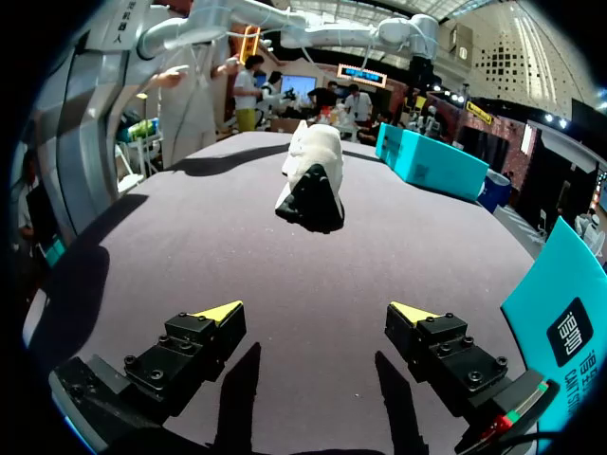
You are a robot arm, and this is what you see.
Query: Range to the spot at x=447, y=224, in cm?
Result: 33.2 centimetres
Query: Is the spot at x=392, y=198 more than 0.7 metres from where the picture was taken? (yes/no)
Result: no
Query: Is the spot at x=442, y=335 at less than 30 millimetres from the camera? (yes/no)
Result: no
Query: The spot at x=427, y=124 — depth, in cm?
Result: 357.9 centimetres
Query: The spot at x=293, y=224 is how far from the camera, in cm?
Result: 25.6 centimetres
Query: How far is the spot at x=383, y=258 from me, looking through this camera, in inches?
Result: 8.8 inches
